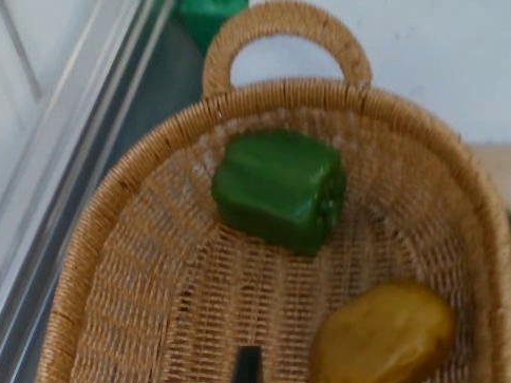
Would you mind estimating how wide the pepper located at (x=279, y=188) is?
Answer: 8.6 cm
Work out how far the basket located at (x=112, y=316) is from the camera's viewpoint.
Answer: 41.9 cm
